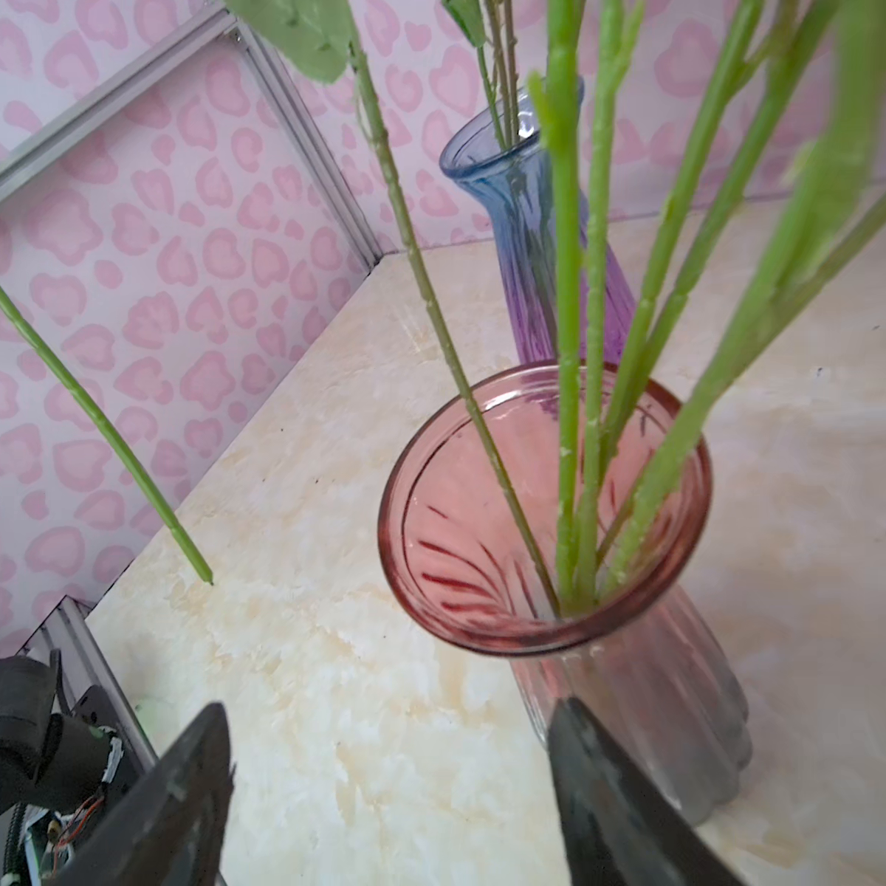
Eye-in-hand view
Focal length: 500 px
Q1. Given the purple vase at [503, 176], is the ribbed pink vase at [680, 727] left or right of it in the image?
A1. right

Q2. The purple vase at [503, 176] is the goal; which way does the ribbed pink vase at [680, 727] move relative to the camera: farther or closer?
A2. farther

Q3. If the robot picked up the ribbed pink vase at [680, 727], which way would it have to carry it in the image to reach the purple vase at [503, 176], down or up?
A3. up

